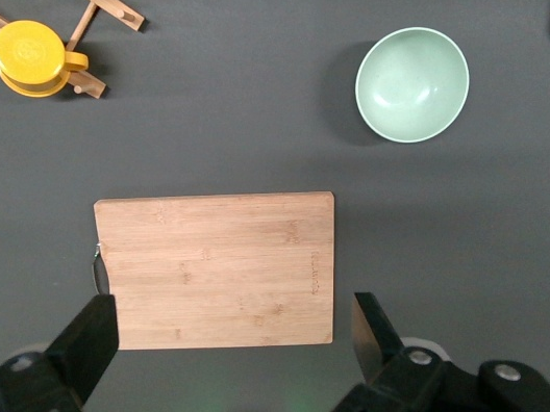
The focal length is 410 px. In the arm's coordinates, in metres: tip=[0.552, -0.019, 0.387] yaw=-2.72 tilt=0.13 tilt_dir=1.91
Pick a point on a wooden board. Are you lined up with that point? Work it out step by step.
Wooden board: at (218, 271)
Spot straight below the gripper: (256, 148)
Gap right in the image ≈ -0.058 m
Gap up in the image ≈ -0.177 m
Image right, in the arm's axes = (cos(yaw), sin(yaw)) = (cos(-2.72), sin(-2.72)) = (-0.912, -0.409)
Image up, in the arm's axes = (-sin(yaw), cos(yaw)) = (0.409, -0.912)
Move = gap right × image right + gap up × image up = -0.058 × (-0.912, -0.409) + (-0.177) × (0.409, -0.912) = (-0.019, 0.185) m
Target = tip + move = (0.552, -0.019) + (-0.019, 0.185) = (0.533, 0.166) m
Distance to move = √((-0.019)² + 0.185²) = 0.186 m
Lined up (within 0.02 m)? 0.186 ≥ 0.02, so no
